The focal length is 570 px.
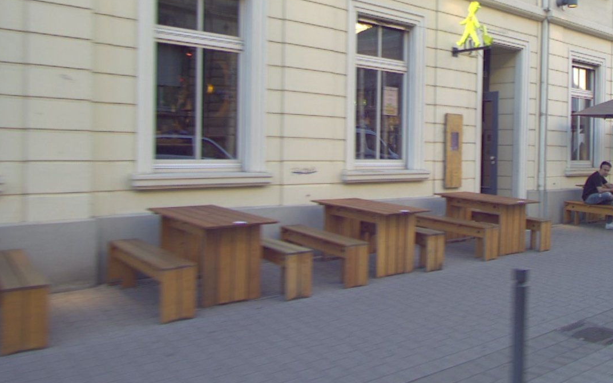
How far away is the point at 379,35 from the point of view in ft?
28.2

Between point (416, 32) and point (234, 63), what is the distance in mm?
3049

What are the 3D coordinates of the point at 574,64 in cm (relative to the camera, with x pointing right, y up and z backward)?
(607, 276, -1212)

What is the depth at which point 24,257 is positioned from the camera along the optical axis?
5.65 meters

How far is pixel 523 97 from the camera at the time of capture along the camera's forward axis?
10479 millimetres

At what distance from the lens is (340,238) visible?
758 cm

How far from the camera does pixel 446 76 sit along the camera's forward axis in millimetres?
9127

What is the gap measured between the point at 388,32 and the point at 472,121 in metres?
2.13

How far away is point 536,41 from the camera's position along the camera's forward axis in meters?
10.5

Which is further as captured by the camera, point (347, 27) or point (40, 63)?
point (347, 27)

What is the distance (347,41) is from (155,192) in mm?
3340

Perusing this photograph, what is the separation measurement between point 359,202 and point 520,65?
529 cm

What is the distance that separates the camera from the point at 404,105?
29.4ft

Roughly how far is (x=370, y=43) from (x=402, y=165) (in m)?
1.93

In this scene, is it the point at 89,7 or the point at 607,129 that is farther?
the point at 607,129

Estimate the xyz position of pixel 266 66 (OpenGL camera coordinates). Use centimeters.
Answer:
(-50, 154, -730)

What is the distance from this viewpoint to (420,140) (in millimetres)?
8930

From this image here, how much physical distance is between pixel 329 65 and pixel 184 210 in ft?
9.21

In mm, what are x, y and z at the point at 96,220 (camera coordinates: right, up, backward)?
(-2125, -270, -6122)

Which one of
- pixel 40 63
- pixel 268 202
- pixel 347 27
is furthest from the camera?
pixel 347 27

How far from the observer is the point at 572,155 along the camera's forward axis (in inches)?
445

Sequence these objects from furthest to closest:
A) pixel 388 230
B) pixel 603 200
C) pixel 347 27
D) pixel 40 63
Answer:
1. pixel 603 200
2. pixel 347 27
3. pixel 388 230
4. pixel 40 63

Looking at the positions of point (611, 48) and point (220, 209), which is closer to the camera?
point (220, 209)
